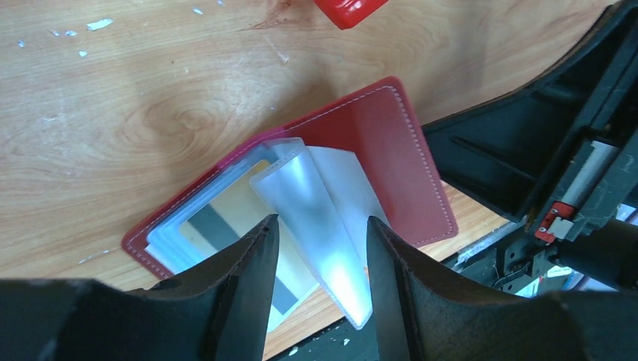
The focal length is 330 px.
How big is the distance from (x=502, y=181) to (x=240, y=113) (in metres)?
0.14

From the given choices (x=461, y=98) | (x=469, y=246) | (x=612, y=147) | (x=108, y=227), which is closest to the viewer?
(x=612, y=147)

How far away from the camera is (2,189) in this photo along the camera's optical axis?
5.08 inches

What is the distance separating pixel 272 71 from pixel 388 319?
126mm

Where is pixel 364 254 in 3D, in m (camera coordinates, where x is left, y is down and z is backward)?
(-0.019, 0.034, -0.157)

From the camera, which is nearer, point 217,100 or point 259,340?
point 259,340

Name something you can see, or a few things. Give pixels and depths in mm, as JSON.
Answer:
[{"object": "tan credit card", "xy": [226, 214], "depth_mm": 149}]

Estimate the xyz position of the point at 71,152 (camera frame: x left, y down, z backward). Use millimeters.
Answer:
(107, -13, -135)

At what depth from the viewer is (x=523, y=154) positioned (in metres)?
0.16

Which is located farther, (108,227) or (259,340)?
(108,227)

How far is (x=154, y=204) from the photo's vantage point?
0.16 metres

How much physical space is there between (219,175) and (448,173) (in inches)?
4.88

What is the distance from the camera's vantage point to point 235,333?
0.248ft

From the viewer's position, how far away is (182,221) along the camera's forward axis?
0.477ft

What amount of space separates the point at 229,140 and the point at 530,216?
0.498ft

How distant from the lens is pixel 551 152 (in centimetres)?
14.6

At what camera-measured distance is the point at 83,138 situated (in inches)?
5.34

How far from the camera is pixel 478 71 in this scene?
0.23 meters
